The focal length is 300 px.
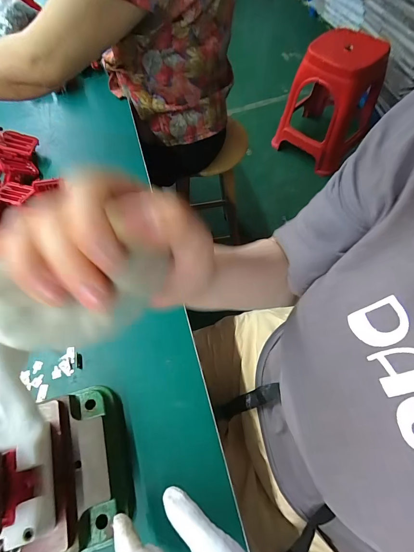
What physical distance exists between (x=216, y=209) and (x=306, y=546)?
0.985 meters

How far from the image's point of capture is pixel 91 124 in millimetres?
736

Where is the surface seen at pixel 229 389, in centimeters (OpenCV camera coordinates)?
(4.2, 21.2, 55.6)

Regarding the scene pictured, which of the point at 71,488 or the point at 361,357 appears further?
the point at 71,488

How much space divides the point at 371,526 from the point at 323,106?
217.3 cm

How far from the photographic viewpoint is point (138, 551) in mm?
256

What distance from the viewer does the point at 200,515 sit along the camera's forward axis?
0.848 feet

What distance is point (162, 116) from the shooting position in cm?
70.3

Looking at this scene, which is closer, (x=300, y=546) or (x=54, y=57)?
(x=300, y=546)

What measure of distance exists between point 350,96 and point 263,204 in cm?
61.6

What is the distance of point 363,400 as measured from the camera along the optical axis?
0.224 m

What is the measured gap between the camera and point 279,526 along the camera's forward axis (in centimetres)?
41.3

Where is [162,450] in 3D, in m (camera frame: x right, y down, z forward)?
(-0.056, 0.219, 0.374)

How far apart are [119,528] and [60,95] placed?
33.11 inches

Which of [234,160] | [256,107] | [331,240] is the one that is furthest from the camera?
[256,107]

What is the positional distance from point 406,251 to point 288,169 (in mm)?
1638

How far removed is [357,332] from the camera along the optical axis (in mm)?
229

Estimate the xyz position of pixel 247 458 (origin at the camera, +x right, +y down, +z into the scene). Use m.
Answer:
(0.062, 0.281, 0.460)

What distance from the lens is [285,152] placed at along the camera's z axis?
173.1cm

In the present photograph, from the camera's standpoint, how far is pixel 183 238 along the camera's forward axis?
14.2cm

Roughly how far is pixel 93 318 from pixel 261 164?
1.738 metres

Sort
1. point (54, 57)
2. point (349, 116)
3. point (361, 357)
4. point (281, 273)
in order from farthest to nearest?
point (349, 116) > point (54, 57) > point (281, 273) > point (361, 357)

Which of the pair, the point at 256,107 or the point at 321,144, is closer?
the point at 321,144
